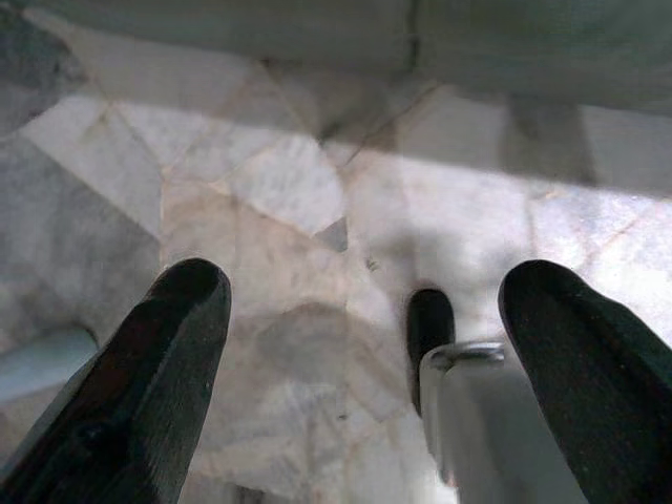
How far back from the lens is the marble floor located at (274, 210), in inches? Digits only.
26.1
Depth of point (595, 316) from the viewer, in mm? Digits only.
75
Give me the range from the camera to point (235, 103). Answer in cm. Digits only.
67.4
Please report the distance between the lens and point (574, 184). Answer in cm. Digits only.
59.5
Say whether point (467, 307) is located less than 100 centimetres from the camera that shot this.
Yes.
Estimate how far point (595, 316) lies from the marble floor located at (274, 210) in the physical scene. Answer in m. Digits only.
0.613
